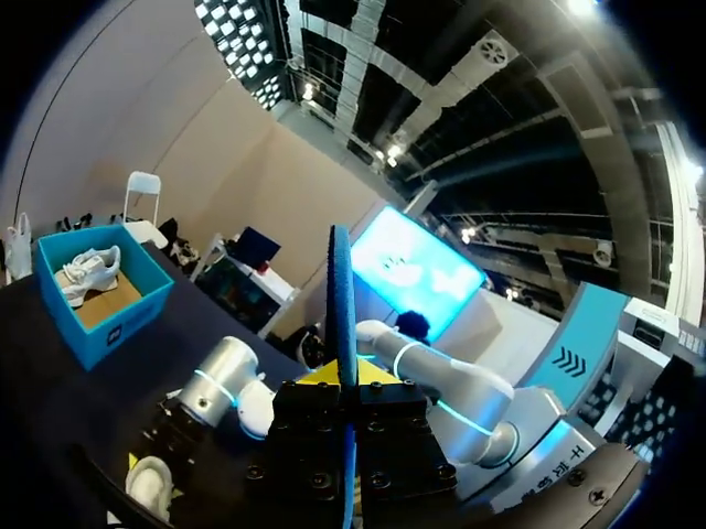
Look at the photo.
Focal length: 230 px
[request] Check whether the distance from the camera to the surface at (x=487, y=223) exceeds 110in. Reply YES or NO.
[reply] YES
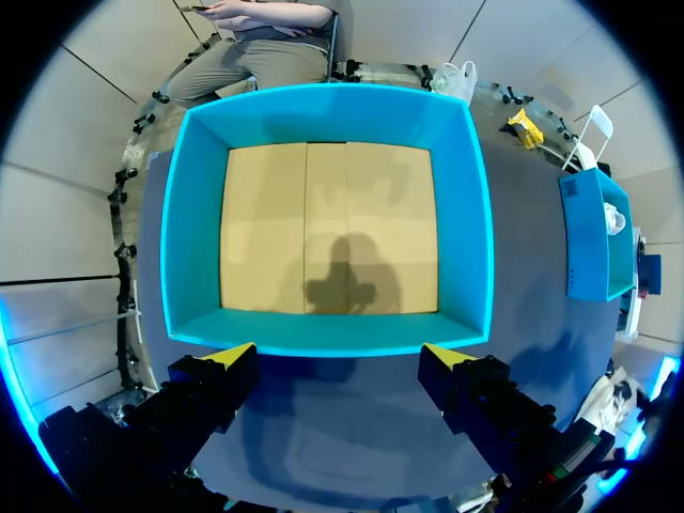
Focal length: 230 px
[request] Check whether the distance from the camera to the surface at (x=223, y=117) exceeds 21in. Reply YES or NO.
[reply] NO
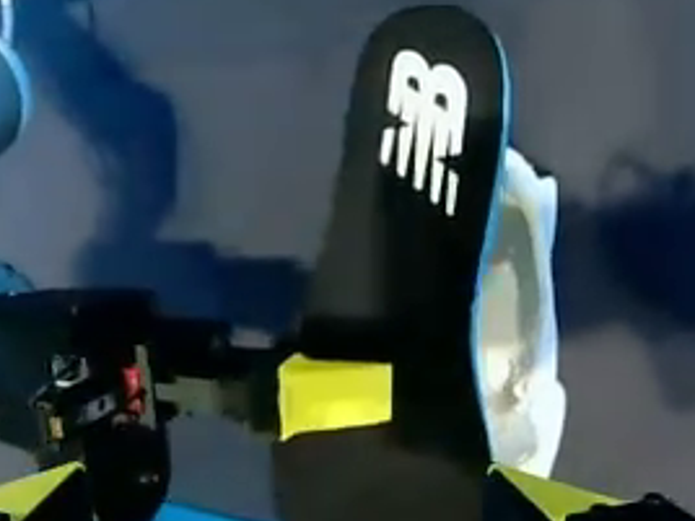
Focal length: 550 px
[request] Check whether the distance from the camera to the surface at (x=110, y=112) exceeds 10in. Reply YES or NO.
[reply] YES
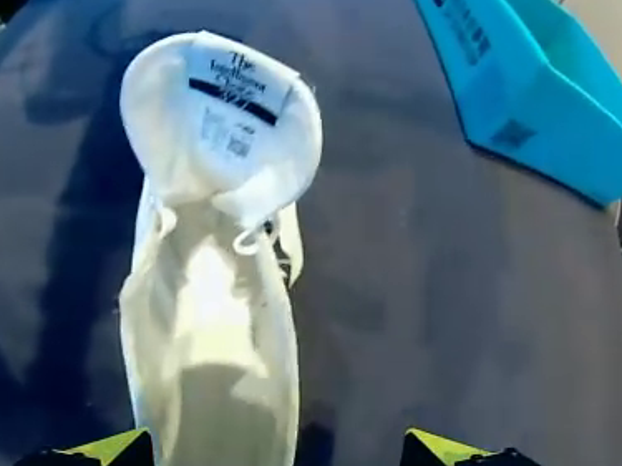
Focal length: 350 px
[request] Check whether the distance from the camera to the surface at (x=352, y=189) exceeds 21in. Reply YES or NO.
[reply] NO
